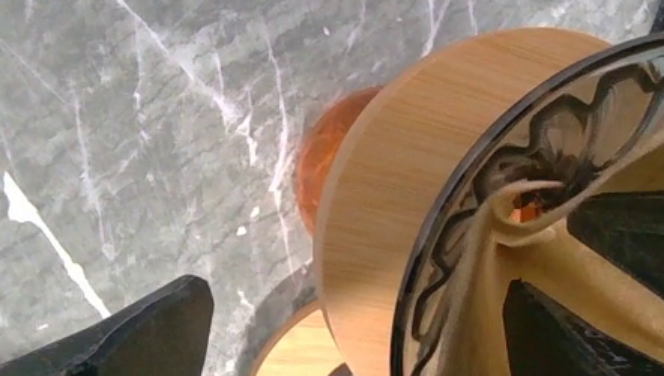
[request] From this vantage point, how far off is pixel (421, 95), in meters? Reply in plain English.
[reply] Judging by eye, pixel (421, 95) is 0.162 m from the camera.
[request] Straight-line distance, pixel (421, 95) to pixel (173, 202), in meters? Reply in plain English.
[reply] The direct distance between pixel (421, 95) and pixel (173, 202) works out to 0.162 m.
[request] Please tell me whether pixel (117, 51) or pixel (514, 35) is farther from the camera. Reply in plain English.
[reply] Comparing pixel (117, 51) with pixel (514, 35), the object at greater depth is pixel (117, 51).
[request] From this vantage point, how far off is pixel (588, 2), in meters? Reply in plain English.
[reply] From the lens, pixel (588, 2) is about 0.321 m away.
